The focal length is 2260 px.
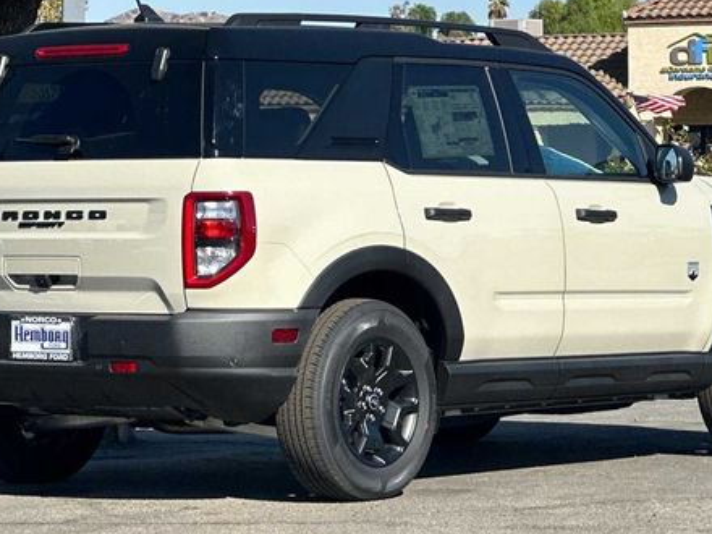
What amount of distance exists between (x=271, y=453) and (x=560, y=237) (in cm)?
225

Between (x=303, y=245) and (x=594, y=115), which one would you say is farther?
(x=594, y=115)

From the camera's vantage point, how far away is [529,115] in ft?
33.9

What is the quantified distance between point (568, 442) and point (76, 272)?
145 inches

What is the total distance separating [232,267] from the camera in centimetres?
888

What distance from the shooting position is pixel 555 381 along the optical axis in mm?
10172

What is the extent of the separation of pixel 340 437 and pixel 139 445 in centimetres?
321

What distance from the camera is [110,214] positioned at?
9126mm

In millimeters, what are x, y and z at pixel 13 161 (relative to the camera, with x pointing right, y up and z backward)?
(-1450, 449, -9591)

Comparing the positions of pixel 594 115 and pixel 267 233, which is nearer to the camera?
pixel 267 233

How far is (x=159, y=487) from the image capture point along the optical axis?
10139 mm

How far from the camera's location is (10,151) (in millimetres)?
9653

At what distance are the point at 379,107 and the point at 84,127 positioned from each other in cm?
124

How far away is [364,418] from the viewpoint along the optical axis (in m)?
9.37

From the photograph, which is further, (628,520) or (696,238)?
(696,238)

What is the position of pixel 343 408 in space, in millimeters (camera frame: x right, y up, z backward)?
(-50, -581, -9309)

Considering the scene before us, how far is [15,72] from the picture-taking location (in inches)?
387

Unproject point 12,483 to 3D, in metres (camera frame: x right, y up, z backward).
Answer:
(-1.56, -0.98, -10.30)

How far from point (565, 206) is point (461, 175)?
634 millimetres

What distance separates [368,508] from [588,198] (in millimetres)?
1981

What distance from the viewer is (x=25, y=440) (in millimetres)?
10262
